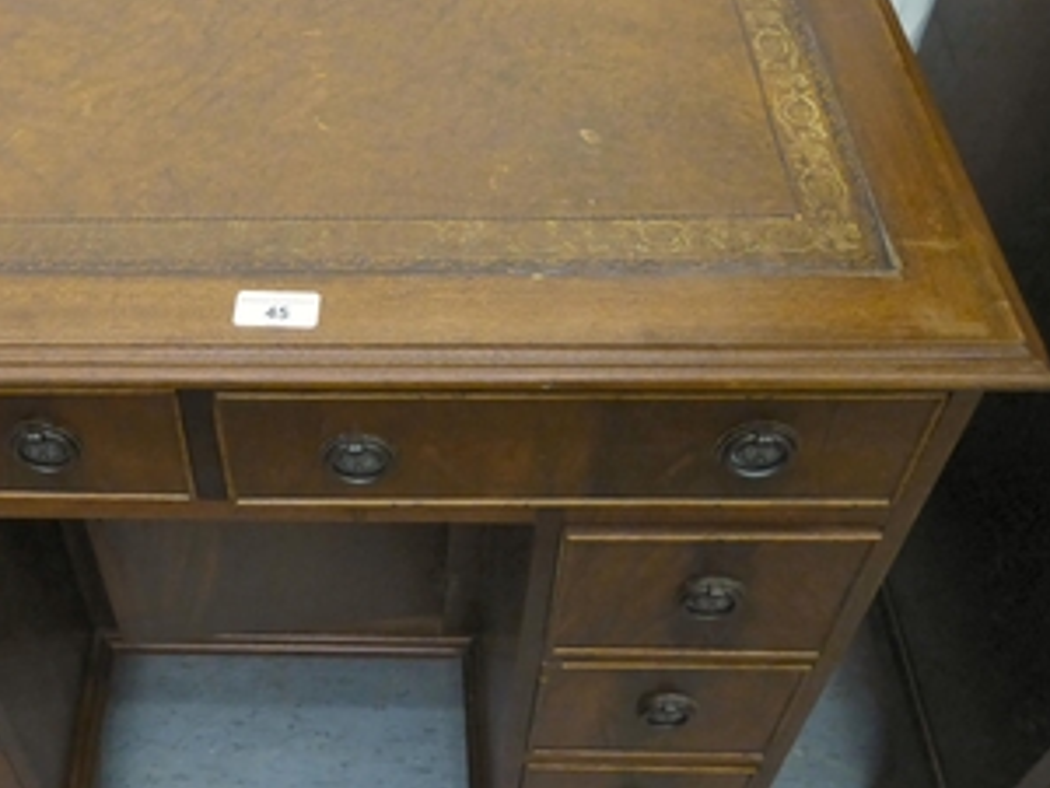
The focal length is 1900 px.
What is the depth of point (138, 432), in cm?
111.0
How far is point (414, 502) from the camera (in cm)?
114.1
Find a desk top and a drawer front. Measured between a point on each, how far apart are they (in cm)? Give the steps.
Desk top: pixel (250, 131), depth ≈ 117.2 cm
Drawer front: pixel (568, 446), depth ≈ 110.0 cm
Difference in the image plane ≈ 26.5 cm
Depth difference = 117.2 − 110.0 = 7.2 cm
Straight-line distance = √(difference in the image plane² + depth difference²) = √(26.5² + 7.2²) = 27.5 cm
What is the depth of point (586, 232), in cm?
109.9
